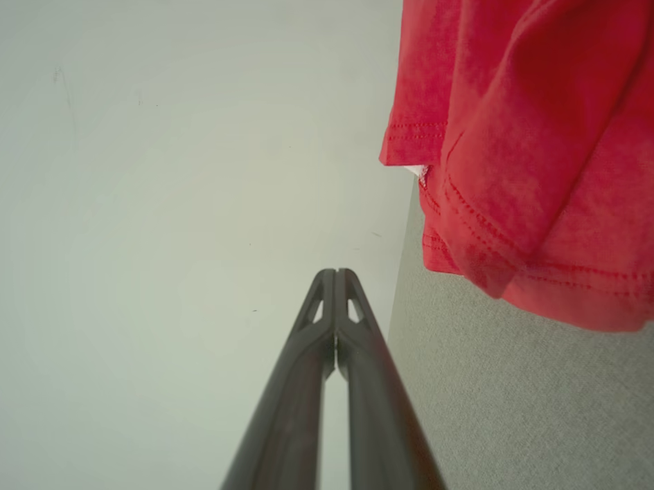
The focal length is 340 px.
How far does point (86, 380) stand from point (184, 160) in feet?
1.91

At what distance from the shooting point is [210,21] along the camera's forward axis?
472 mm

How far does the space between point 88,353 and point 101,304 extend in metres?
0.14

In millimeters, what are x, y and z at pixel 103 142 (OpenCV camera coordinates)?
(-353, -163, 551)

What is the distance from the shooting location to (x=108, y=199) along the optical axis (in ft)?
1.96

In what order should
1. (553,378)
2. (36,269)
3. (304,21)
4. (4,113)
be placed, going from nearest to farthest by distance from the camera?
1. (553,378)
2. (304,21)
3. (4,113)
4. (36,269)

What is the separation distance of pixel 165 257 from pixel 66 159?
0.22 metres

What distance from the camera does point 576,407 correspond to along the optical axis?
154 millimetres

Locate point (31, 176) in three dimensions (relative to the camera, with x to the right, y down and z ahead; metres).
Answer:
(-0.489, -0.113, 0.575)

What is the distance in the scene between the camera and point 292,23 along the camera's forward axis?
470 millimetres

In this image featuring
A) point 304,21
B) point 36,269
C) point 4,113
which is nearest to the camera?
point 304,21

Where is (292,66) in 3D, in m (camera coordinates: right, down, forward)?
(-0.049, -0.261, 0.497)

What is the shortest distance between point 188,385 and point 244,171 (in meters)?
0.53

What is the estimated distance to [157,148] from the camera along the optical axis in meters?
0.56

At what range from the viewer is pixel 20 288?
2.178 feet

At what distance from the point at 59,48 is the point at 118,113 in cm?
10.9

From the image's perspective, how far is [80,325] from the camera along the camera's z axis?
2.355ft

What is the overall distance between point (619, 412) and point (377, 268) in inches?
20.99

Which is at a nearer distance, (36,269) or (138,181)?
(138,181)

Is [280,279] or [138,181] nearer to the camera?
[138,181]

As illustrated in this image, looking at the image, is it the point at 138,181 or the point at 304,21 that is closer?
the point at 304,21

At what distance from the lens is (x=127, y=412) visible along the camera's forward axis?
2.781ft

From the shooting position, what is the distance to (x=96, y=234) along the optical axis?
2.057ft
